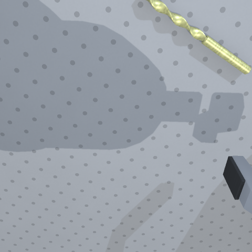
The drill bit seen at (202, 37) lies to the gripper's right.
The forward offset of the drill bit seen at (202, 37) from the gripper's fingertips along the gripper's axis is 1.5 centimetres.
